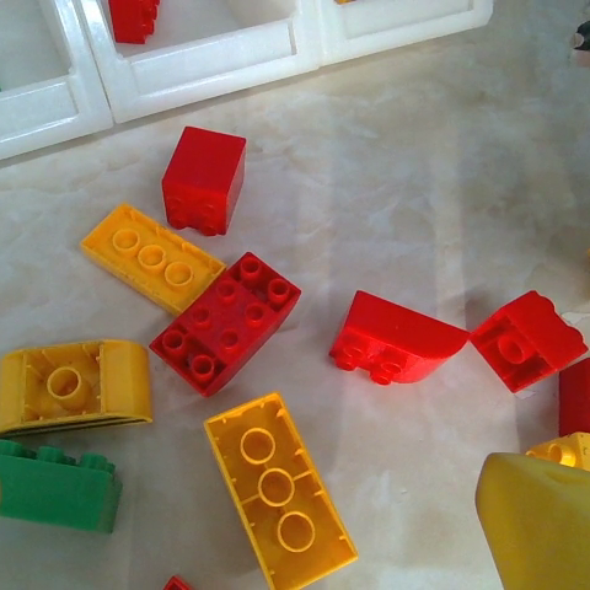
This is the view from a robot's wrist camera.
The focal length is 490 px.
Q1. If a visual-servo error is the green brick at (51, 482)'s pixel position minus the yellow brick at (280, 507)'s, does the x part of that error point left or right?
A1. left

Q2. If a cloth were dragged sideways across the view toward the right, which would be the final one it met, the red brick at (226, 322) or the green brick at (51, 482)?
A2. the red brick

